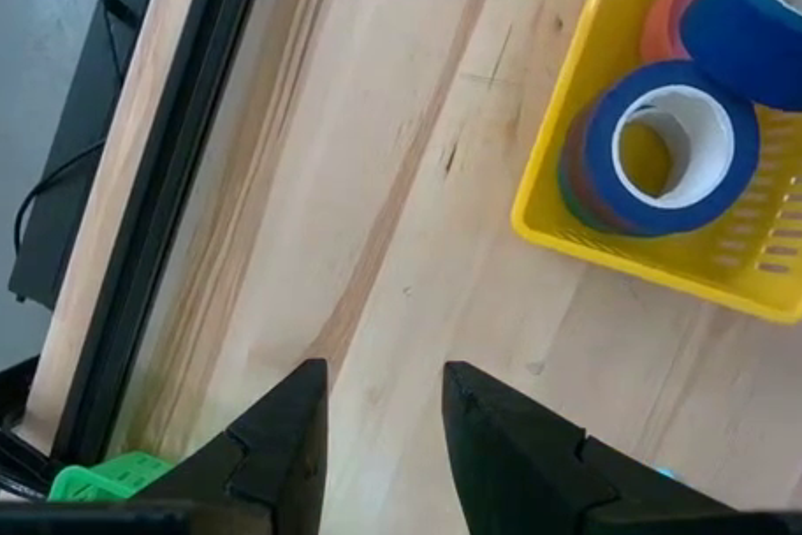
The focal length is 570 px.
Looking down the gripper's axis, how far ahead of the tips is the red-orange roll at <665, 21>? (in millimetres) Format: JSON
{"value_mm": 144}
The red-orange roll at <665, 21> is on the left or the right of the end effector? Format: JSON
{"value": "right"}
